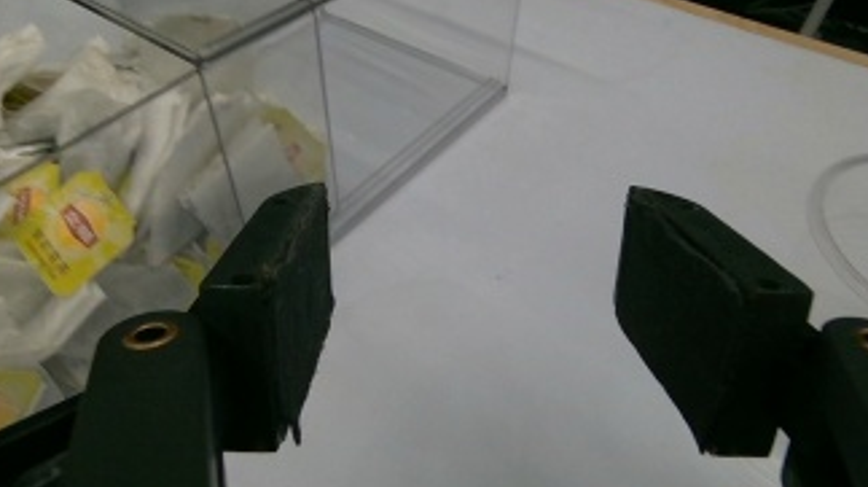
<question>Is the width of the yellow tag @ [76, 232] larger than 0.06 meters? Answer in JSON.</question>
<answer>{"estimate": false}</answer>
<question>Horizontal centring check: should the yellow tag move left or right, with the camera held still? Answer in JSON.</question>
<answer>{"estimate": "right"}</answer>
